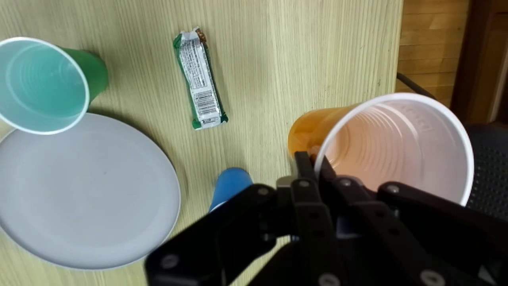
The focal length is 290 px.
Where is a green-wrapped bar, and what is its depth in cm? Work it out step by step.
Location: (200, 80)
Edge pixels: (184, 31), (211, 127)
Apparent size = sqrt((211 - 184)^2 + (127 - 31)^2) = 100 px
Actual size: about 13.3 cm
Distance = focal length * actual size / apparent size = 290 * 13.3 / 100 = 38.6 cm
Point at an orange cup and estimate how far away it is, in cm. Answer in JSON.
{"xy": [397, 147], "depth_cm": 19.6}
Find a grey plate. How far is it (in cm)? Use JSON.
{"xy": [91, 190], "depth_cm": 44.5}
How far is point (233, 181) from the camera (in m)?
0.429
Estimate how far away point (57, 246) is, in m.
0.468
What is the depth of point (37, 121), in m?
0.303
